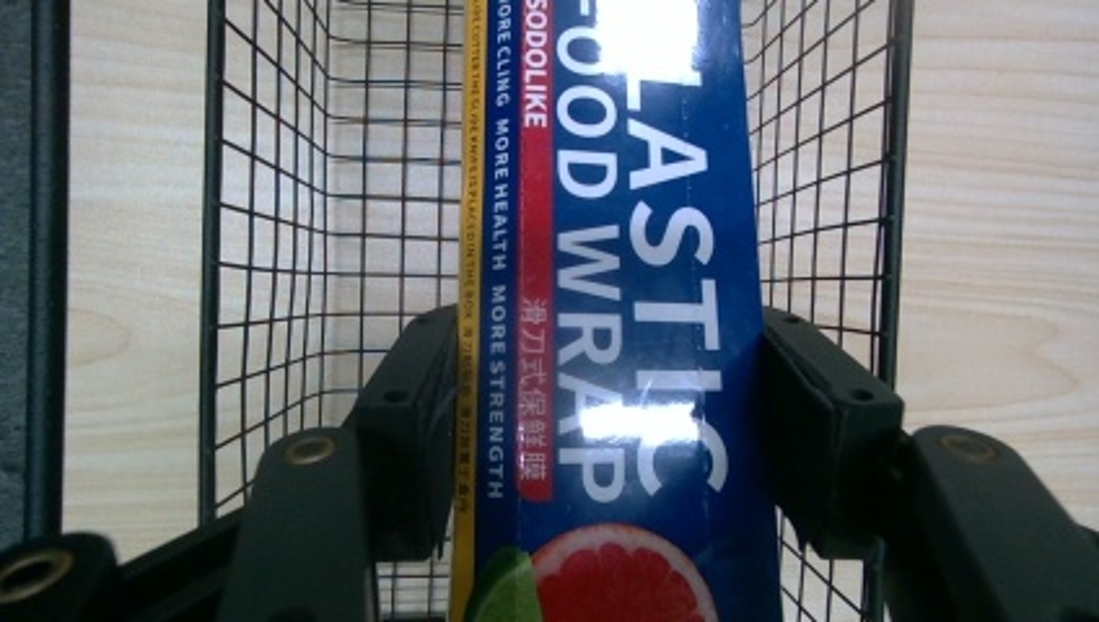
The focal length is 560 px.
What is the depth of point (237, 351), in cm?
18.5
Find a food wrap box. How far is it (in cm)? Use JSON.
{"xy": [615, 511], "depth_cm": 7.7}
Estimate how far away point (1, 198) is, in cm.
72.4
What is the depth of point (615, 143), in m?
0.09
